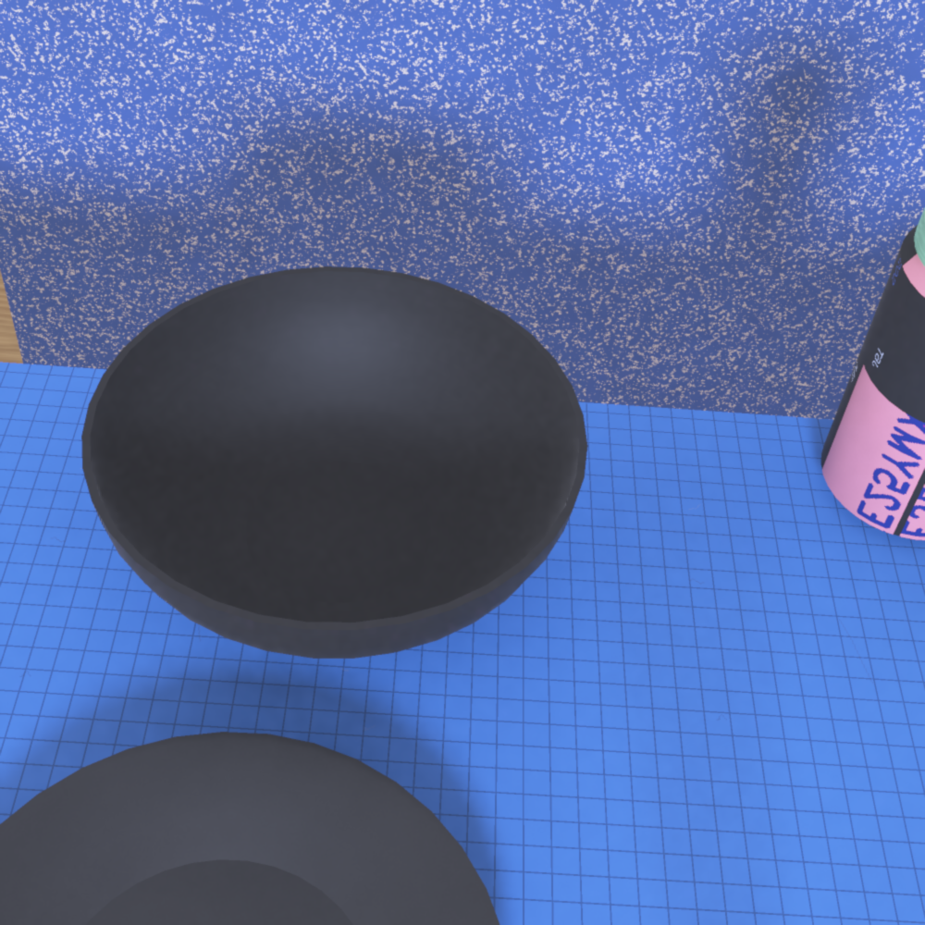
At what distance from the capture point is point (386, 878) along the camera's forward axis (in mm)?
423

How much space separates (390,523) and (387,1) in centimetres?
42.7

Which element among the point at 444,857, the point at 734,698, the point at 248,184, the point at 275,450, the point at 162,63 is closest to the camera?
the point at 444,857

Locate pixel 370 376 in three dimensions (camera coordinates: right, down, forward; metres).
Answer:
(-0.039, -0.037, 0.564)

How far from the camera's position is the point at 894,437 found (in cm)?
51.3

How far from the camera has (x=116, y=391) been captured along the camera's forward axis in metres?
0.501

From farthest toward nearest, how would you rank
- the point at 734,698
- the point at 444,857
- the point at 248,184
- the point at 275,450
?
the point at 248,184
the point at 275,450
the point at 734,698
the point at 444,857

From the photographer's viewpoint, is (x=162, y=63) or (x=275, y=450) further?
(x=162, y=63)

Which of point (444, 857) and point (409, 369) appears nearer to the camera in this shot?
point (444, 857)

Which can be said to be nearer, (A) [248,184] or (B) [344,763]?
(B) [344,763]

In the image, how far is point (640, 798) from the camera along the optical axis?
0.460 m

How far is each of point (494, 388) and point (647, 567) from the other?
0.315ft

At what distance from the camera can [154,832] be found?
43.0 cm

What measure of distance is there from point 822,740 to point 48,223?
0.700 metres

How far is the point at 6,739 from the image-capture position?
0.460m

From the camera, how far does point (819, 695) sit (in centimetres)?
49.5

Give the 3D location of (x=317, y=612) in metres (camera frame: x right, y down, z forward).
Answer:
(-0.055, 0.057, 0.499)

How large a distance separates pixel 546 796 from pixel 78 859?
0.157m

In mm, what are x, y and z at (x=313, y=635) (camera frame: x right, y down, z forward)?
(-48, 56, 426)

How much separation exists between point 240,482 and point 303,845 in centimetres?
16.4

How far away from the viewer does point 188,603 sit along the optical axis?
433mm

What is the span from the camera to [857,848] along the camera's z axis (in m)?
0.453

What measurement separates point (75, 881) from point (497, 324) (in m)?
0.262
